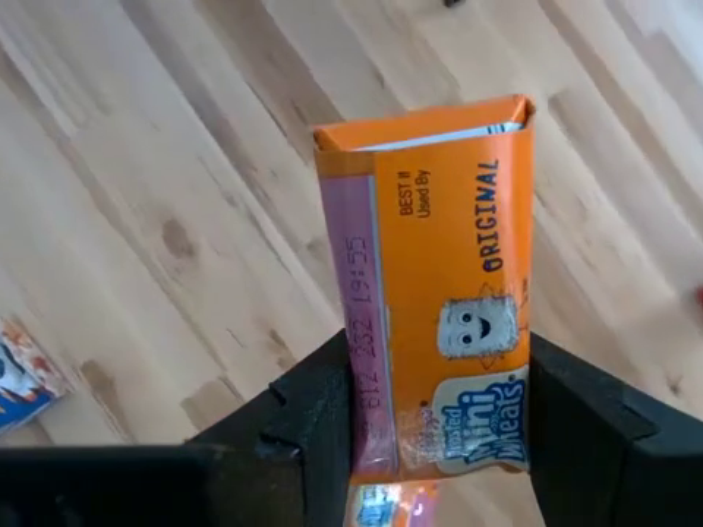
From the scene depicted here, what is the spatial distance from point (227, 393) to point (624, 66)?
1.301ft

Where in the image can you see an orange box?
[441,344]

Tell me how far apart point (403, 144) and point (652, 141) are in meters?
0.367

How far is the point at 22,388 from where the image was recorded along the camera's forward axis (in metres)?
0.327

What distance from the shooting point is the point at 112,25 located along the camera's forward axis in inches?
14.63

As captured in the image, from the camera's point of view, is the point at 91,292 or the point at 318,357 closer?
the point at 318,357

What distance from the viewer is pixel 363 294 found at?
0.270ft

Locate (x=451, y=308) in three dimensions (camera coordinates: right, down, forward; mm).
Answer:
(17, 8, 80)

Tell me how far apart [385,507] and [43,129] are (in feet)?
1.173

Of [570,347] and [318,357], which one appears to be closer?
[318,357]

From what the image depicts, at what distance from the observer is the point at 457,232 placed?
77 mm

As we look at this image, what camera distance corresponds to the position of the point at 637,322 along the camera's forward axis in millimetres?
351

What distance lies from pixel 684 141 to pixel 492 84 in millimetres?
160

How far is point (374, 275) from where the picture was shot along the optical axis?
0.081 m

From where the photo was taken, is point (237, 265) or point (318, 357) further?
point (237, 265)

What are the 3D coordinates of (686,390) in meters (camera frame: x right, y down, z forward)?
(0.262, 0.099, 0.348)

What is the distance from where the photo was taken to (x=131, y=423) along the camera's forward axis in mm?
365

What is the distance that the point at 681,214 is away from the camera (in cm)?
35.1
